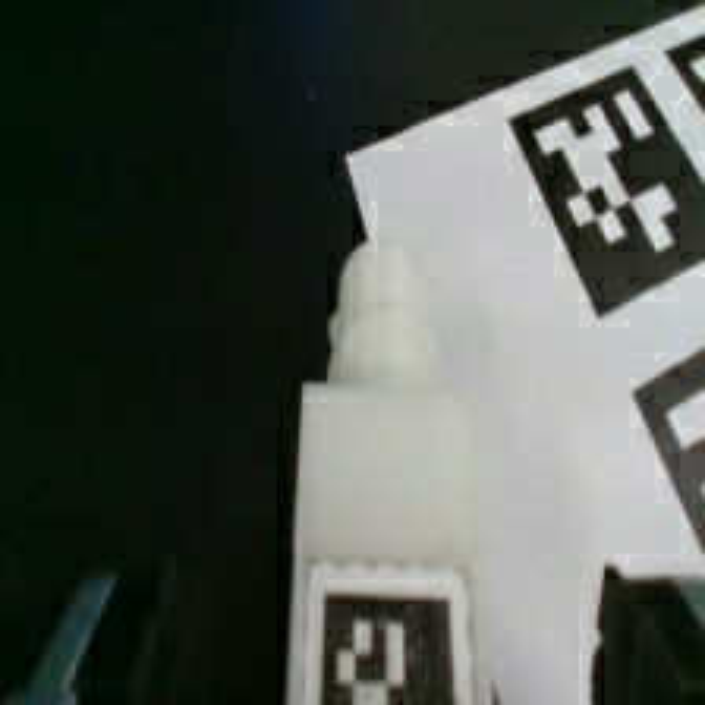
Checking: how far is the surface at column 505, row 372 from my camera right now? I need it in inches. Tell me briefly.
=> 5.1 in, roughly.
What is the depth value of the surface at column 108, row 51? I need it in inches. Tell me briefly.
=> Close to 6.9 in.
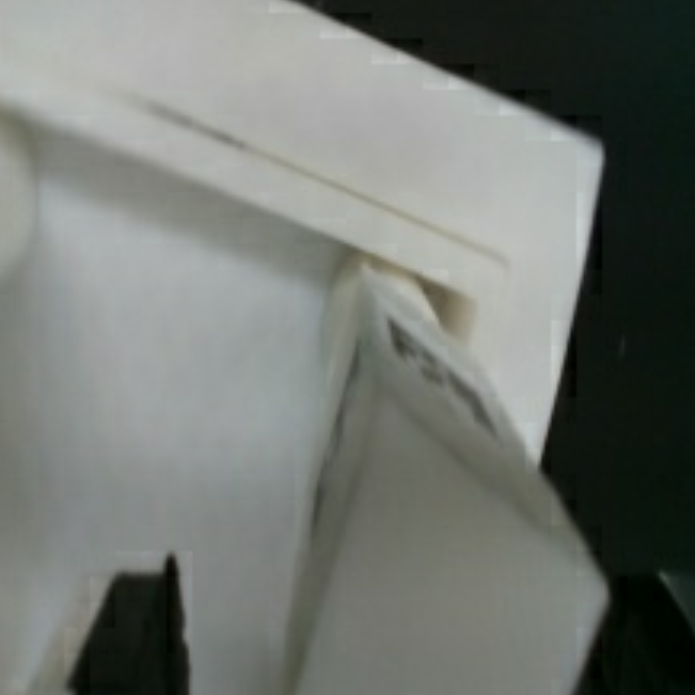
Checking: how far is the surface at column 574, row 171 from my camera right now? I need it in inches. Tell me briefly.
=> 5.1 in, roughly.
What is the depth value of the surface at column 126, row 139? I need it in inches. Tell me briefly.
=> Close to 4.6 in.
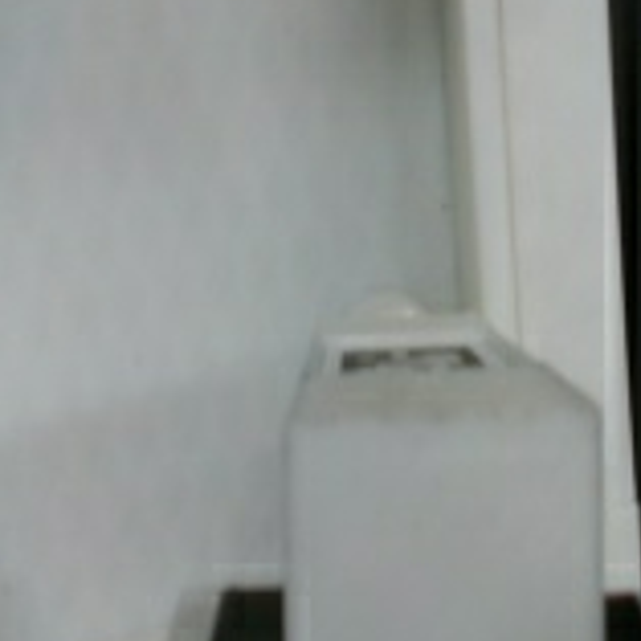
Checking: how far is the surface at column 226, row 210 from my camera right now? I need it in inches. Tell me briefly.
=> 5.8 in, roughly.
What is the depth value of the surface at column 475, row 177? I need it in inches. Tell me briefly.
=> Close to 4.8 in.
